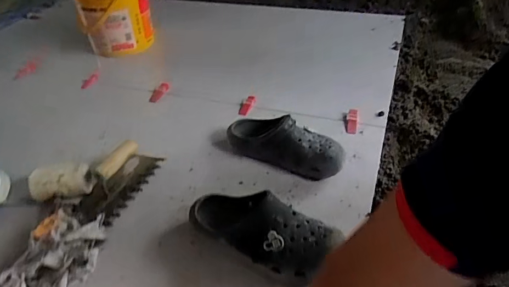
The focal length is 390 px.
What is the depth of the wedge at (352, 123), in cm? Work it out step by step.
Endpoints: (352, 109), (352, 134)
Physical span ~ 6.0 cm
Apparent span = 134 - 109 = 25 px
Depth = focal length * physical span / apparent span = 390 * 6.0 / 25 = 93.6 cm
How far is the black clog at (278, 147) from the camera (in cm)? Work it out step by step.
Endpoints: (229, 125), (342, 166)
Physical span ~ 25.5 cm
Apparent span = sqrt((342 - 229)**2 + (166 - 125)**2) = 120 px
Depth = focal length * physical span / apparent span = 390 * 25.5 / 120 = 82.9 cm
